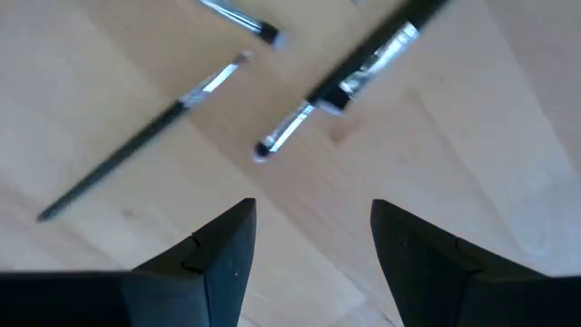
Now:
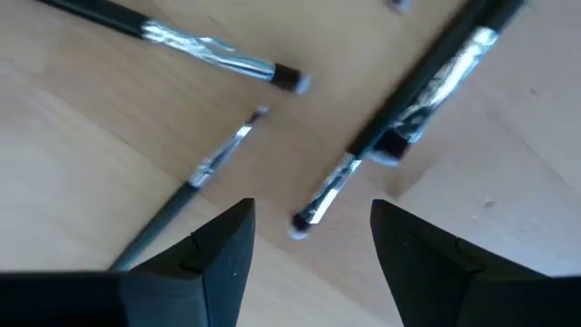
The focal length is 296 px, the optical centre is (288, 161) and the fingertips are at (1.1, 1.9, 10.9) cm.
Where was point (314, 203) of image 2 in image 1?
[275, 135]
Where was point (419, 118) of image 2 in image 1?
[360, 83]
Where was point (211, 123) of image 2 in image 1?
[206, 58]
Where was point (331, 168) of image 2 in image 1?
[291, 109]
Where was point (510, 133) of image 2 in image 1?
[422, 107]
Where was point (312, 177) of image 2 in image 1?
[276, 114]
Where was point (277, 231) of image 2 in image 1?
[242, 156]
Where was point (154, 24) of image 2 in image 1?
out of view
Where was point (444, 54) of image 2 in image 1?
[383, 37]
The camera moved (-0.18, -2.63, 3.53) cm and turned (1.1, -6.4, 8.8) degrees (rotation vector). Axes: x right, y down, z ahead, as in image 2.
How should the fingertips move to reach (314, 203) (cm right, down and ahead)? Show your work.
Match in image 1: (275, 135)
Lens distortion: small
Corrected for the turn = (275, 135) rotated by (-1.1, 6.4, -8.8) degrees = (305, 140)
Shift in y = 140 − 203 = -63 px
Pixels from centre = 140 − 161 = -21 px
Depth = (focal length × move down − pixels from centre × move ahead) / shift = (296 × (-2.63) − (-21) × 3.53) / (-63) = (-778.48 − (-74.13)) / (-63) = -704.35 / (-63) = 11.2 cm
Right of the camera = (x − centre x) × depth / focal length = (314 − 288) × 11.2 / 296 = 1.0 cm
Down from the camera = (y − centre y) × depth / focal length = (203 − 161) × 11.2 / 296 = 1.6 cm
Offset = (right, down, depth) − fingertips = (1.0, 1.6, 11.2) − (1.1, 1.9, 10.9) = (-0.1, -0.3, 0.3) cm
Between the fingers? yes
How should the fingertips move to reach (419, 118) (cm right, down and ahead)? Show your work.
Match in image 1: (360, 83)
Lens distortion: small
Corrected for the turn = (360, 83) rotated by (-1.1, 6.4, -8.8) degrees = (383, 74)
Shift in y = 74 − 118 = -44 px
Pixels from centre = 74 − 161 = -87 px
Depth = (focal length × move down − pixels from centre × move ahead) / shift = (296 × (-2.63) − (-87) × 3.53) / (-44) = (-778.48 − (-307.11)) / (-44) = -471.37 / (-44) = 10.7 cm
Right of the camera = (x − centre x) × depth / focal length = (419 − 288) × 10.7 / 296 = 4.7 cm
Down from the camera = (y − centre y) × depth / focal length = (118 − 161) × 10.7 / 296 = -1.6 cm
Offset = (right, down, depth) − fingertips = (4.7, -1.6, 10.7) − (1.1, 1.9, 10.9) = (3.6, -3.5, -0.2) cm
Between the fingers? no
